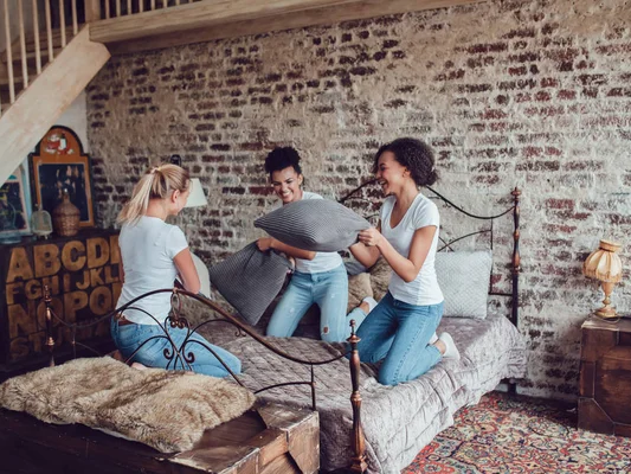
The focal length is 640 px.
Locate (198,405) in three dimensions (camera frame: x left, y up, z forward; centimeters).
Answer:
(49, -71, 265)

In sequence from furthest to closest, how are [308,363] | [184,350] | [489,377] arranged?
[489,377] → [184,350] → [308,363]

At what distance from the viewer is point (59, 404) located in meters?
2.75

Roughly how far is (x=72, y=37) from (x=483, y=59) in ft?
11.9

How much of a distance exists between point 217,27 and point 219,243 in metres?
2.02

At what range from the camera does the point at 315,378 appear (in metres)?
3.46

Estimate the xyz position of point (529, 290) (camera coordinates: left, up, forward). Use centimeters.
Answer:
(-160, -40, 479)

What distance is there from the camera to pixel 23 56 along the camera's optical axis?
5.38 meters

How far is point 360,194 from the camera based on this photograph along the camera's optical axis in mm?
5427

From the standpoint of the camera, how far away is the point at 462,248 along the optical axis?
16.5 ft

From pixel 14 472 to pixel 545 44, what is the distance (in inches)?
167

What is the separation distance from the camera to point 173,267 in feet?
11.4

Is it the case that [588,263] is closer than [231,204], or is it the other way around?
[588,263]

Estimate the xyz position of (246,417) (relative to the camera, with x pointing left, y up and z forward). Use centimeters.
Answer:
(31, -80, 282)

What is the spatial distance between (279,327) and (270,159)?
1195mm

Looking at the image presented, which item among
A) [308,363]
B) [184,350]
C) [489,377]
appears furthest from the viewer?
[489,377]

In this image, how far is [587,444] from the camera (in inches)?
155

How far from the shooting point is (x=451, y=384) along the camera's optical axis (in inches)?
145

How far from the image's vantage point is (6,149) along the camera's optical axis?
17.3ft

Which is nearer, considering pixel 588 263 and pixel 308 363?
pixel 308 363

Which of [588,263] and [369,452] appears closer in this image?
[369,452]

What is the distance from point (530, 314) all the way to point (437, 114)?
1.69 m

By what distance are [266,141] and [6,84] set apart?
2.47 metres
